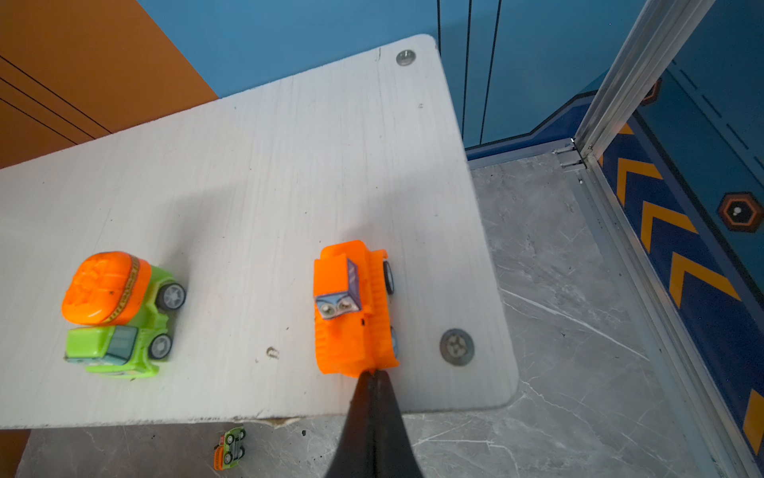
**Question:** depth of the corner screw cap near 457,347
Report lengths in millimetres. Format: JSON
**Answer:** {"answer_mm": 98}

**Question:** Distance of the corner screw cap near 457,347 relative to the orange dozer car near 351,306, in millimetres? Format: JSON
**Answer:** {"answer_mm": 43}

**Question:** How far from the camera would you say the orange dozer car near 351,306 is, in millimetres? Format: JSON
**Answer:** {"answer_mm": 88}

**Question:** How much is the width of the corner screw cap near 457,347, in millimetres? Format: JSON
**Answer:** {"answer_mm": 12}

